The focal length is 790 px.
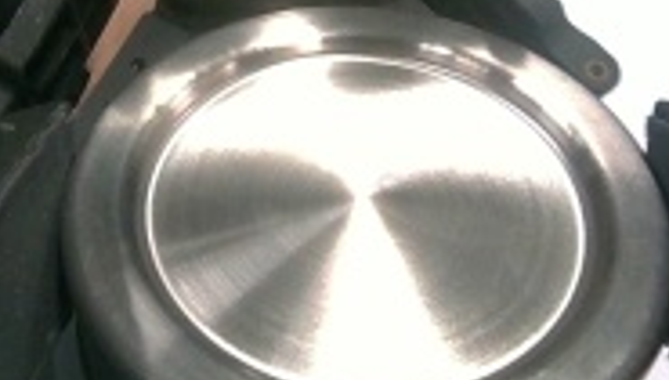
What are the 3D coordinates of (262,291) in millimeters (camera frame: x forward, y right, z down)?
(80, -7, 10)

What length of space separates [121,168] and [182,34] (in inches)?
2.75

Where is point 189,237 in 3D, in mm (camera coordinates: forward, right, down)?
(83, -15, 5)

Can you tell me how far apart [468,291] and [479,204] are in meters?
0.010

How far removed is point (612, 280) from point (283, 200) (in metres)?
0.035

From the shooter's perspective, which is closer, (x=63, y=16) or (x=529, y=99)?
(x=529, y=99)

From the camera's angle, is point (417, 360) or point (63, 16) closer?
point (417, 360)

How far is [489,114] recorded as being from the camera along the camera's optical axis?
0.093 meters

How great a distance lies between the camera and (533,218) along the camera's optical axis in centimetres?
8.6

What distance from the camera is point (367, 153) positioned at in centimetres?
8.9

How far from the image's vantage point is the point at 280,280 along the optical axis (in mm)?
81

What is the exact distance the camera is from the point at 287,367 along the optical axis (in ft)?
0.248

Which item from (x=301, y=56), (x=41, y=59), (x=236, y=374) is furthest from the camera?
(x=41, y=59)

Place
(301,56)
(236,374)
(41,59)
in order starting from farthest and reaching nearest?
(41,59)
(301,56)
(236,374)

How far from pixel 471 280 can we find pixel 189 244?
0.029 metres

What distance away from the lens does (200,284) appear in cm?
8.0

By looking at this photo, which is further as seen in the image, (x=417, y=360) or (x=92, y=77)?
(x=92, y=77)

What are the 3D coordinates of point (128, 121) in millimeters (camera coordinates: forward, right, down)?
(89, -24, -8)

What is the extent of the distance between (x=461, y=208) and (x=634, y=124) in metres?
0.302

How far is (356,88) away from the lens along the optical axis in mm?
94

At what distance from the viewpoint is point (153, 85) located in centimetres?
9.2

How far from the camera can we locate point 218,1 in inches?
5.77

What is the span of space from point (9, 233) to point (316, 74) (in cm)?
4.0
